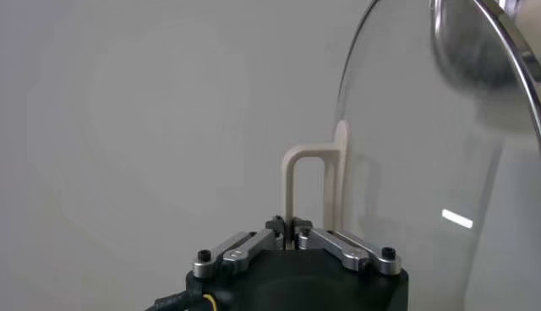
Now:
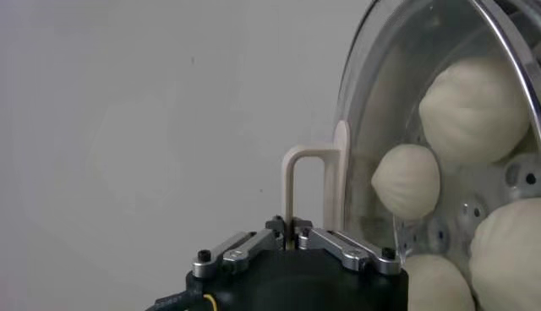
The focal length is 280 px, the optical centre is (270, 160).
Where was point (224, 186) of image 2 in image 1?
[292, 34]
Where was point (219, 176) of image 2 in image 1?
[287, 22]
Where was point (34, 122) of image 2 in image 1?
out of view
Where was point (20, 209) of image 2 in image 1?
[99, 68]
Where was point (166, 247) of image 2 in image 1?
[232, 103]
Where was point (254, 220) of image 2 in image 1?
[323, 72]
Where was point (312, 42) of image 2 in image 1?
out of view
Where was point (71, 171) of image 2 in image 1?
[142, 26]
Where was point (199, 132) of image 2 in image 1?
out of view
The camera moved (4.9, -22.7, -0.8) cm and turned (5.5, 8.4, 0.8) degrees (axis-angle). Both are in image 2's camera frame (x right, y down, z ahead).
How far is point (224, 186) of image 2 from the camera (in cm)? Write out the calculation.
Same point in image 1: (292, 34)
Lens distortion: small
Without the rotation = (292, 34) rotated by (-5.5, -8.4, -0.8) degrees = (249, 65)
Parallax in y = 65 - 186 = -121 px
Pixels from centre = 65 - 160 = -95 px
Depth = (focal length × move down - pixels from centre × move ahead) / parallax = (280 × (-22.7) - (-95) × (-0.8)) / (-121) = (-6356 - 76) / (-121) = -6432 / (-121) = 53.2 cm
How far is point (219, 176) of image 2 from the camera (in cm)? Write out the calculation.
Same point in image 1: (287, 22)
Lens distortion: small
Without the rotation = (287, 22) rotated by (-5.5, -8.4, -0.8) degrees = (244, 54)
Parallax in y = 54 - 176 = -122 px
Pixels from centre = 54 - 160 = -106 px
Depth = (focal length × move down - pixels from centre × move ahead) / parallax = (280 × (-22.7) - (-106) × (-0.8)) / (-122) = (-6356 - 84.8) / (-122) = -6440.8 / (-122) = 52.8 cm
